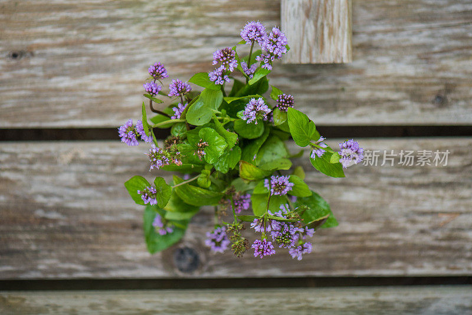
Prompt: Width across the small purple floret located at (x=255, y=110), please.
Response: 0.8 in

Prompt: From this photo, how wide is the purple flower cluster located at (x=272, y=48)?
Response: 0.7 in

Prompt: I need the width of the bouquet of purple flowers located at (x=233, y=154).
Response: 6.6 in

